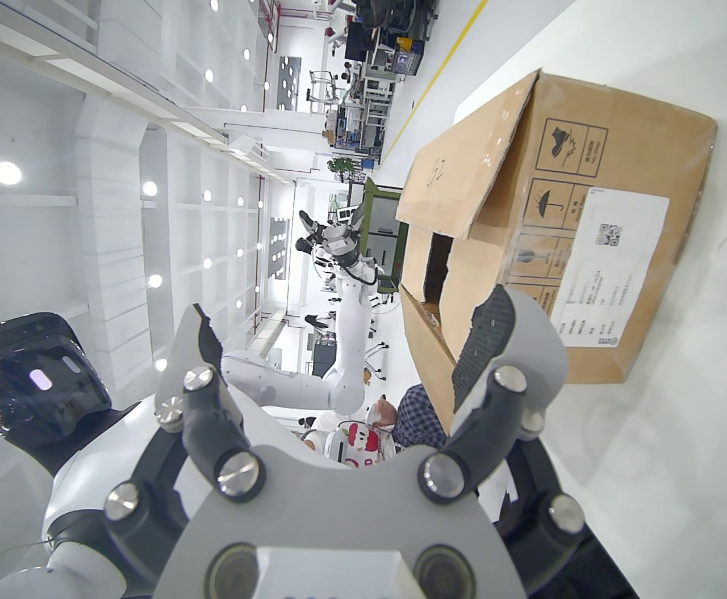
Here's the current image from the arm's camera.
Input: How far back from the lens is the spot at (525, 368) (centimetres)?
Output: 7.6cm
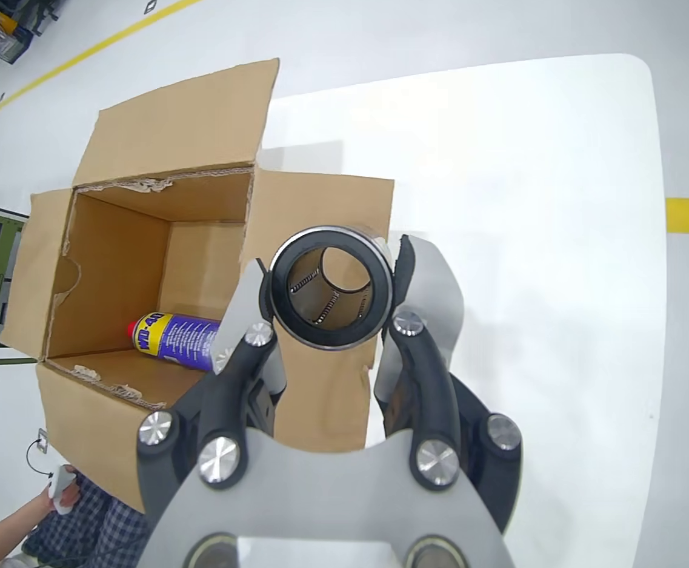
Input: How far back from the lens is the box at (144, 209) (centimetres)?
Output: 41.2cm
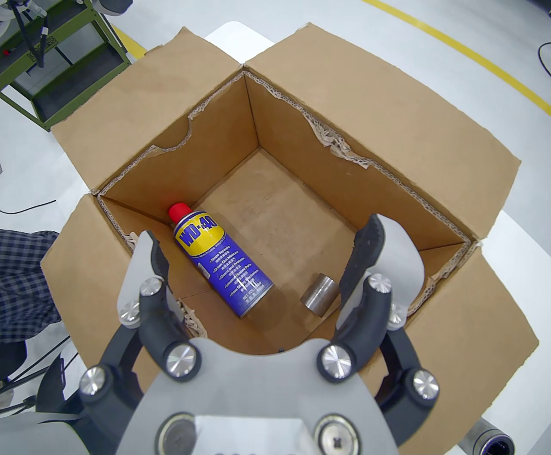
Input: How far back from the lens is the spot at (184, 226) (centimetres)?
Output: 28.9cm
